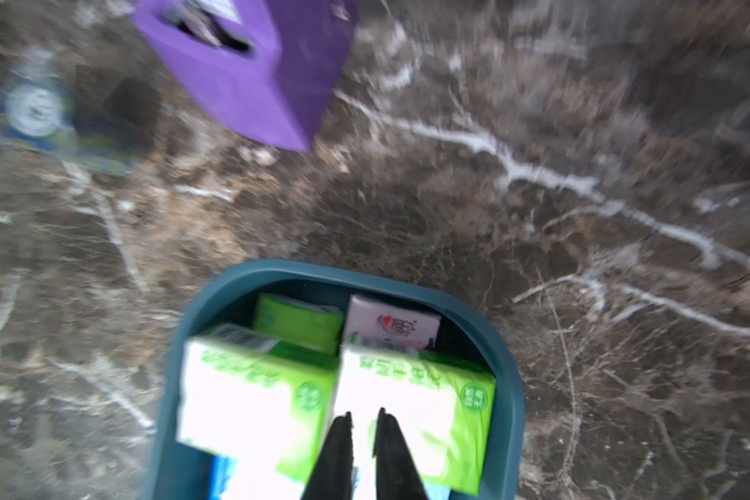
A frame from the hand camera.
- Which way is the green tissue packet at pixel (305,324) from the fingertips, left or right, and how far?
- left: 1.3 in
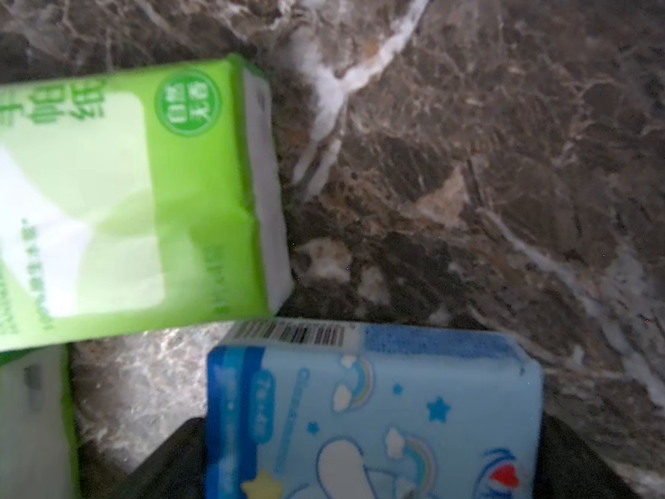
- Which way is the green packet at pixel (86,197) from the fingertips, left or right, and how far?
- left: 2.2 in
